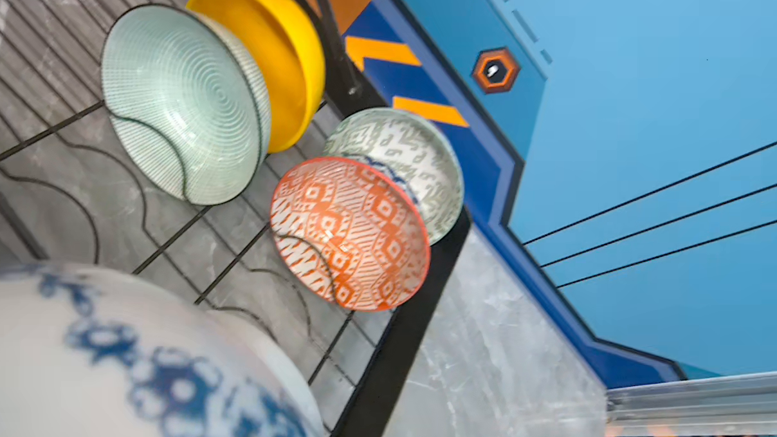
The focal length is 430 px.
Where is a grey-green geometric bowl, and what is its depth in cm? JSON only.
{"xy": [406, 159], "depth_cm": 36.1}
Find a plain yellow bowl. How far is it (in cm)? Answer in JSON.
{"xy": [266, 45], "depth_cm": 31.8}
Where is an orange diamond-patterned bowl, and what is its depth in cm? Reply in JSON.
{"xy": [347, 233], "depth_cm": 34.9}
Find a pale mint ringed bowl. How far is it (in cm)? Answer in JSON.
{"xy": [179, 106], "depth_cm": 30.0}
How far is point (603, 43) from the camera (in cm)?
38.2
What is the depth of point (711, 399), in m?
0.512
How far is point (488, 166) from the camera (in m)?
0.503
